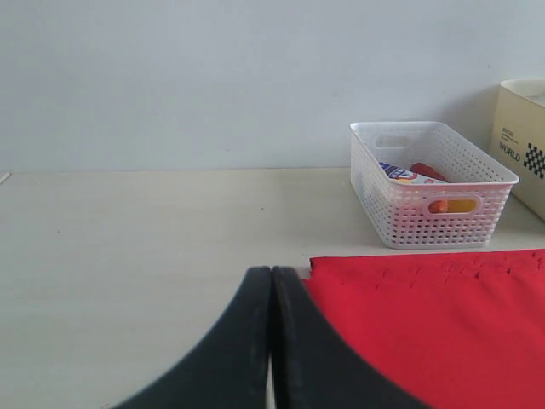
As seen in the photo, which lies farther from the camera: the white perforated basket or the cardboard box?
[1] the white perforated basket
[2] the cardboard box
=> [2]
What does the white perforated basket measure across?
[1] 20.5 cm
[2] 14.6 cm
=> [1]
